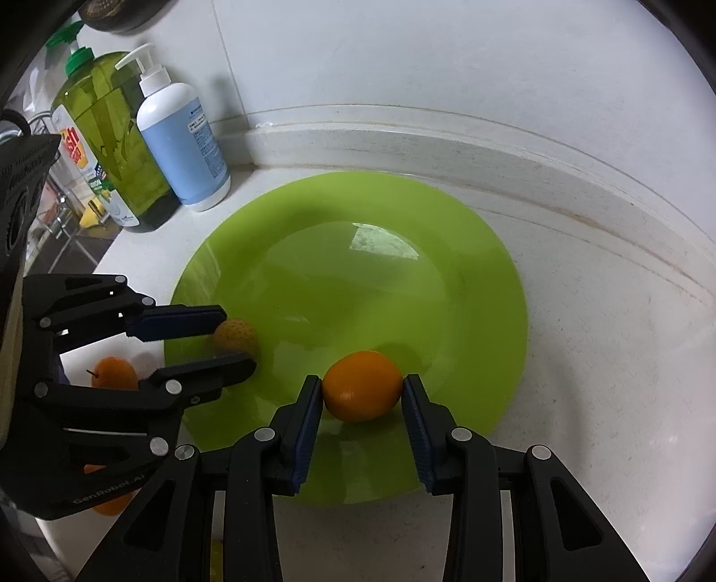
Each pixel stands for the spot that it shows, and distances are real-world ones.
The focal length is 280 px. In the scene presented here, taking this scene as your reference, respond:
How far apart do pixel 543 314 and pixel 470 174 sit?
0.440ft

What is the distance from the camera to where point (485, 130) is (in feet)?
0.574

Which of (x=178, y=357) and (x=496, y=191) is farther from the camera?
(x=496, y=191)

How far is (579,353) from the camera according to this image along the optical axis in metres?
0.135

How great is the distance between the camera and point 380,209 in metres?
0.189

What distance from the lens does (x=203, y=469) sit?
0.201 feet

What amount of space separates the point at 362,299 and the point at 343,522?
0.125 m

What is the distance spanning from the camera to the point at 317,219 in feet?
0.642

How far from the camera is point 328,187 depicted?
0.198 metres

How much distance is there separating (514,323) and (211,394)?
15.2 centimetres

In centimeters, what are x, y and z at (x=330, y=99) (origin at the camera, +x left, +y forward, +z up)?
(2.8, 19.2, 18.5)

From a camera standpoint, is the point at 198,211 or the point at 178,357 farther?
the point at 198,211

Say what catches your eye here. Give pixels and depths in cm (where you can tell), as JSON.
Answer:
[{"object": "plate", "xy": [358, 291], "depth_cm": 16.5}, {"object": "orange", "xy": [363, 385], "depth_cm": 11.0}, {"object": "blue-and-white pump bottle", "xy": [181, 143], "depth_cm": 16.5}, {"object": "green dish-soap bottle", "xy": [108, 148]}]

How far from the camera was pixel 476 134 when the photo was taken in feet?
0.591

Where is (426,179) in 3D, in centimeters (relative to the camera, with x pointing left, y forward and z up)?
(-5.8, 22.4, 11.5)

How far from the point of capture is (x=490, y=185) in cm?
20.7

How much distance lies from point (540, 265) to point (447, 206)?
8.2cm
